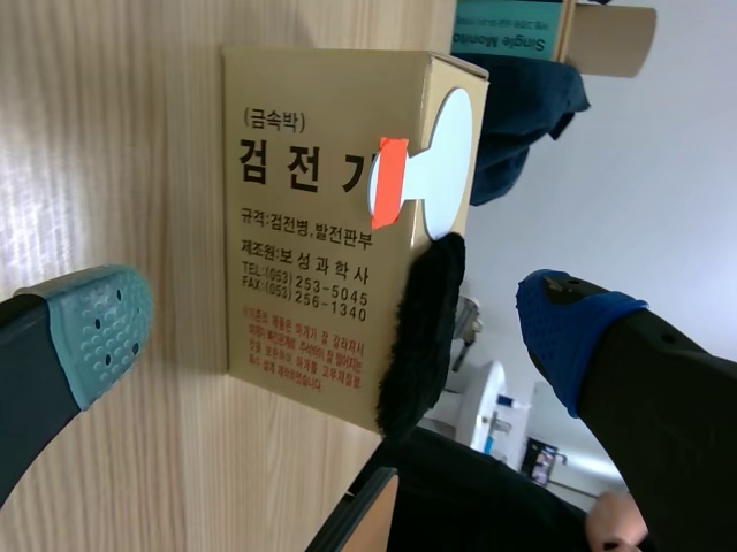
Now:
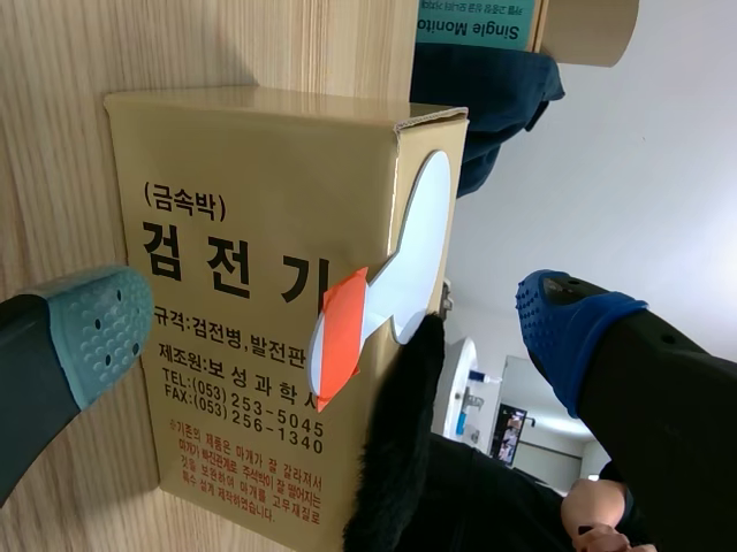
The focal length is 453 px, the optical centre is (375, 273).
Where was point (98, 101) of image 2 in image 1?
[218, 50]
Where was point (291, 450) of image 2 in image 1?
[341, 321]
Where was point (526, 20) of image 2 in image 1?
[552, 34]
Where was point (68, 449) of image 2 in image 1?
[173, 308]
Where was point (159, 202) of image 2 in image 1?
[255, 123]
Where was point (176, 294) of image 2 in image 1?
[260, 196]
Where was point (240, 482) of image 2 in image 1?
[296, 357]
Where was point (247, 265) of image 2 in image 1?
[317, 165]
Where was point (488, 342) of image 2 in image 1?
[517, 366]
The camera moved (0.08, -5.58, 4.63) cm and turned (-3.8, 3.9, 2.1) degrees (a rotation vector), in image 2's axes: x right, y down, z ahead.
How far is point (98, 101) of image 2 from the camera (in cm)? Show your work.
In image 1: (218, 50)
Lens distortion: small
Corrected for the turn = (218, 50) rotated by (3.8, -3.9, -2.1) degrees = (167, 11)
Disparity in y = 11 − 101 = -90 px
Pixels from centre = 11 − 273 = -262 px
Depth = (focal length × move down − pixels from centre × move ahead) / disparity = (453 × (-5.58) − (-262) × 4.63) / (-90) = (-2527.74 − (-1213.06)) / (-90) = -1314.68 / (-90) = 14.6 cm
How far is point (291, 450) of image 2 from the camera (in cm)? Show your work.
In image 1: (341, 321)
Lens distortion: small
Corrected for the turn = (341, 321) rotated by (3.8, -3.9, -2.1) degrees = (311, 293)
Disparity in y = 293 − 450 = -157 px
Pixels from centre = 293 − 273 = 20 px
Depth = (focal length × move down − pixels from centre × move ahead) / disparity = (453 × (-5.58) − 20 × 4.63) / (-157) = (-2527.74 − 92.6) / (-157) = -2620.34 / (-157) = 16.7 cm
